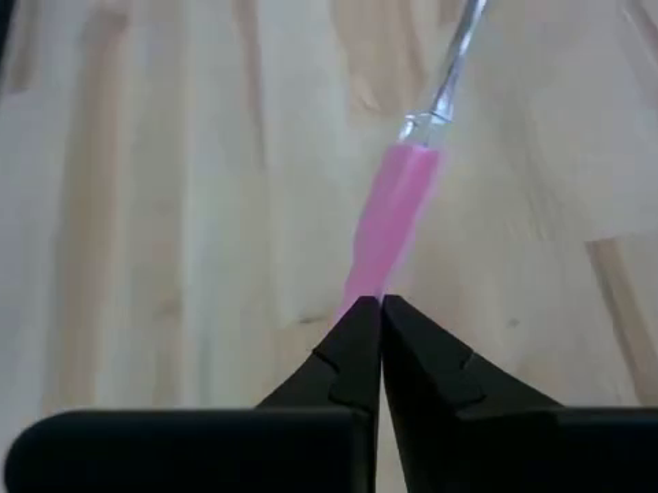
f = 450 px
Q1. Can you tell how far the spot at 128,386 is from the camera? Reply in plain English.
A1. Seen from the camera, the spot at 128,386 lies at a depth of 20.6 cm.

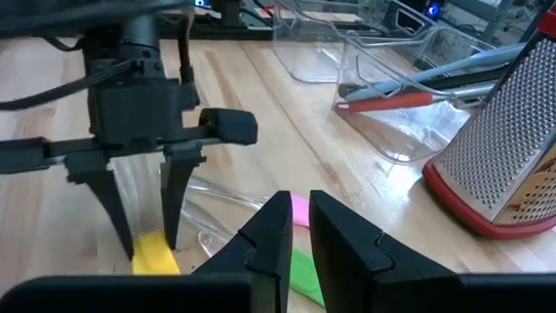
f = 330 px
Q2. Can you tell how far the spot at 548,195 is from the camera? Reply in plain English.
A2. Seen from the camera, the spot at 548,195 lies at a depth of 31.8 cm.

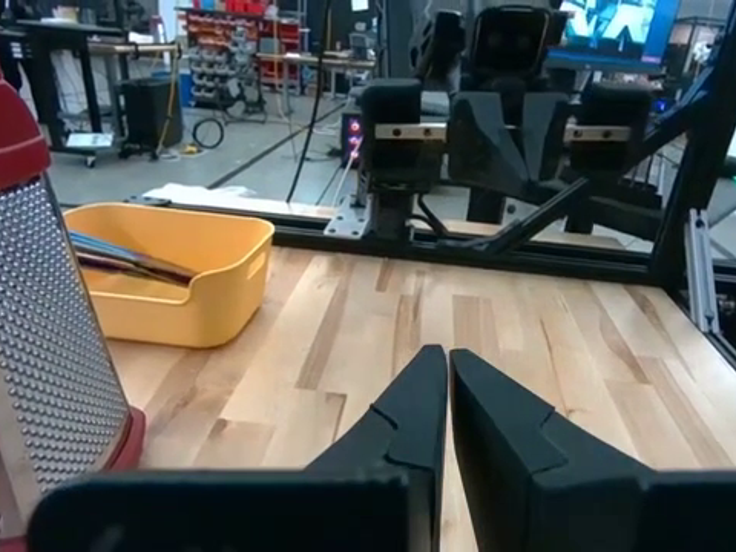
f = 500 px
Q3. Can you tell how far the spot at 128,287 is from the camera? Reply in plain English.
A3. Seen from the camera, the spot at 128,287 lies at a depth of 47.2 cm.

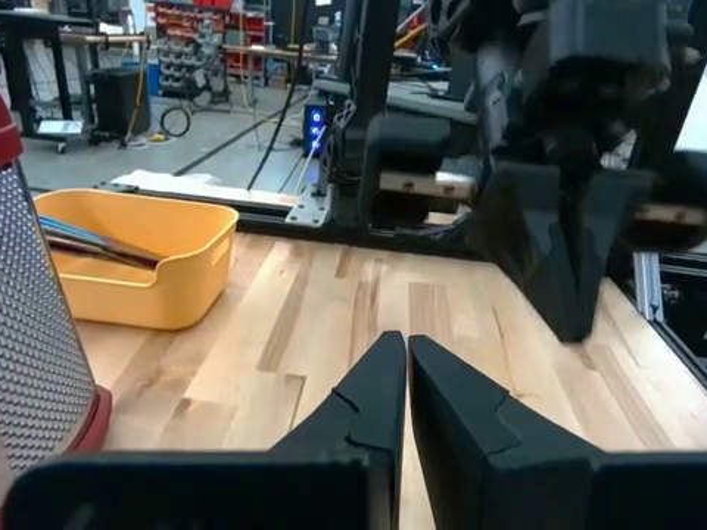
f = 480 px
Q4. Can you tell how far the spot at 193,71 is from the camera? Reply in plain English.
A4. Seen from the camera, the spot at 193,71 lies at a depth of 453.6 cm.

